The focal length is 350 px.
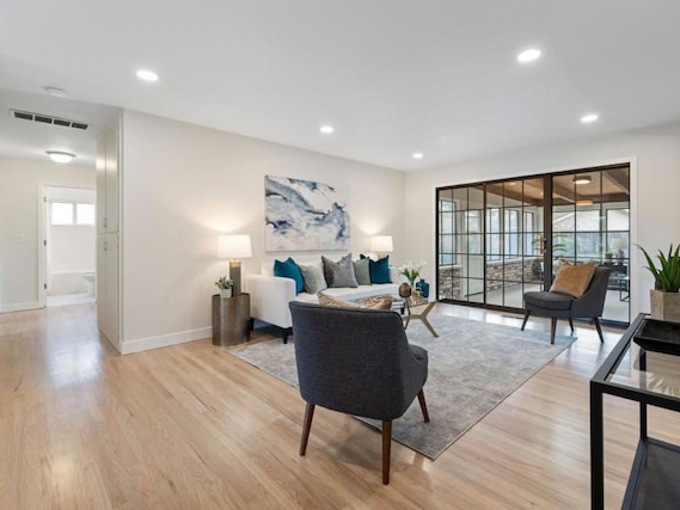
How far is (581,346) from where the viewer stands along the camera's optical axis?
351 centimetres

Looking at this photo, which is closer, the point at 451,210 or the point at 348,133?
the point at 348,133

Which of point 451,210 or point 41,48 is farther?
point 451,210

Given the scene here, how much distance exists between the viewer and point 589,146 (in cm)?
437

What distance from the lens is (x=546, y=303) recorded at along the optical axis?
3.73 metres

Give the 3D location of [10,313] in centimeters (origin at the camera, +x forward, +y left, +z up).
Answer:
(547, 507, -90)

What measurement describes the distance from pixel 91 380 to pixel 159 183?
1.97 metres

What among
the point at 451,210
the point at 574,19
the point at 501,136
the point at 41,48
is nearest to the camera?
the point at 574,19

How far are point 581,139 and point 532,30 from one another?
9.80 ft

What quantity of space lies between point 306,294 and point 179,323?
4.70 feet

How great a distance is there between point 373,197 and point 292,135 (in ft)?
7.03

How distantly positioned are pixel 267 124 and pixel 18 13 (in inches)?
84.3

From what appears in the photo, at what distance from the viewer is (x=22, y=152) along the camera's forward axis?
5216mm

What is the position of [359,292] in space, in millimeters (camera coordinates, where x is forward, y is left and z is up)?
(4456, -250, -477)

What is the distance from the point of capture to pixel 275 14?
2032mm

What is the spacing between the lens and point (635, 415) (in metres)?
2.14

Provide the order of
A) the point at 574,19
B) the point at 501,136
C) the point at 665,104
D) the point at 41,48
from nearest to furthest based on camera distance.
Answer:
the point at 574,19 < the point at 41,48 < the point at 665,104 < the point at 501,136

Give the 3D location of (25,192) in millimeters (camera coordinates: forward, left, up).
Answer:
(5699, 5035, 996)

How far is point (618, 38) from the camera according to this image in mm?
2210

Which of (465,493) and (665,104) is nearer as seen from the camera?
(465,493)

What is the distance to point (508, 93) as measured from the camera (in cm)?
307

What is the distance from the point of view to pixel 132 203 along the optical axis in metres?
3.54

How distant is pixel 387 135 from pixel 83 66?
10.00 feet
